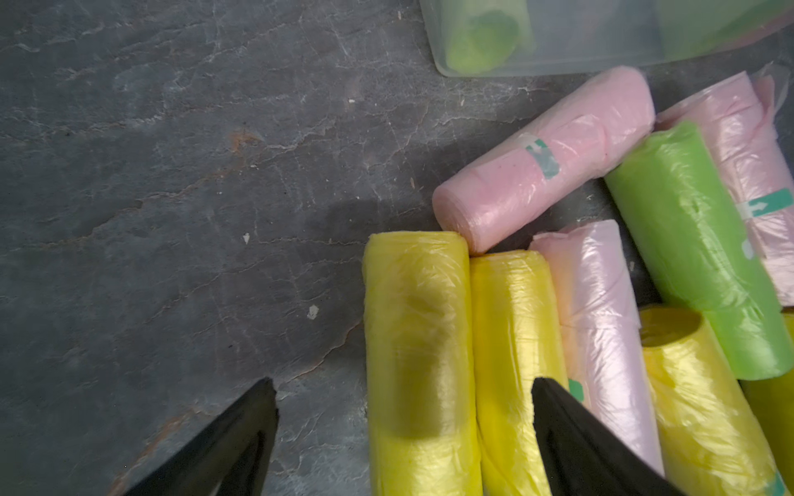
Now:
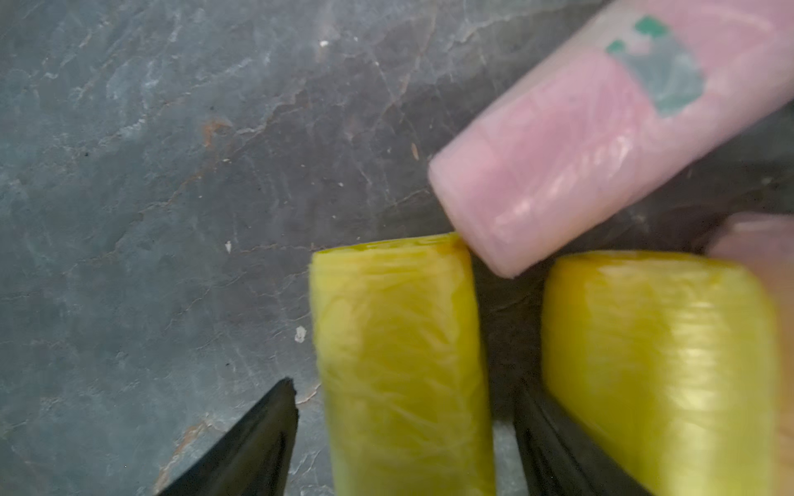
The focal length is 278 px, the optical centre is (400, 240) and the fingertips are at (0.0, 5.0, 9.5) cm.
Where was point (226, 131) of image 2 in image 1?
[256, 143]
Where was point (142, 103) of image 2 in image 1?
[161, 103]
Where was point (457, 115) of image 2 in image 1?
[440, 165]
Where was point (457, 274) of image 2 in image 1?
[465, 249]
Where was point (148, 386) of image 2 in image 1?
[113, 382]
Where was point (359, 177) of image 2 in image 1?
[372, 194]
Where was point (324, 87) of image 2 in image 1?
[349, 129]
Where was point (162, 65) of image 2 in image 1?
[193, 77]
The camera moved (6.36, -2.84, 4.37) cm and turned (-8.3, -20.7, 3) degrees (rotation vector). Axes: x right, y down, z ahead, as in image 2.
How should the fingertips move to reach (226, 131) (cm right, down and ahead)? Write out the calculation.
Match in image 1: (256, 143)
Lens distortion: small
Without the rotation = (256, 143) rotated by (8.3, 20.7, -3) degrees = (358, 114)
Parallax in x = 358 - 226 = 132 px
Pixels from centre = 358 - 400 = -42 px
Depth = (focal length · move right - pixels from centre · move ahead) / parallax = (278 · 6.36 - (-42) · 4.37) / 132 = (1768.08 - (-183.54)) / 132 = 1951.62 / 132 = 14.8 cm
Right of the camera ≈ -9.3 cm
Down from the camera ≈ -5.5 cm
From the fingertips = (right, down, depth) - fingertips = (-9.3, -5.5, 14.8) - (0.0, 5.0, 9.5) = (-9.3, -10.5, 5.3) cm
Is that point where the fingertips would close? no
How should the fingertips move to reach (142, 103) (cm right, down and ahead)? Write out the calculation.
Match in image 1: (161, 103)
Lens distortion: small
Without the rotation = (161, 103) rotated by (8.3, 20.7, -3) degrees = (283, 93)
Parallax in x = 283 - 142 = 141 px
Pixels from centre = 283 - 400 = -117 px
Depth = (focal length · move right - pixels from centre · move ahead) / parallax = (278 · 6.36 - (-117) · 4.37) / 141 = (1768.08 - (-511.29)) / 141 = 2279.37 / 141 = 16.2 cm
Right of the camera ≈ -15.1 cm
Down from the camera ≈ -7.5 cm
From the fingertips = (right, down, depth) - fingertips = (-15.1, -7.5, 16.2) - (0.0, 5.0, 9.5) = (-15.1, -12.5, 6.7) cm
Is that point where the fingertips would close? no
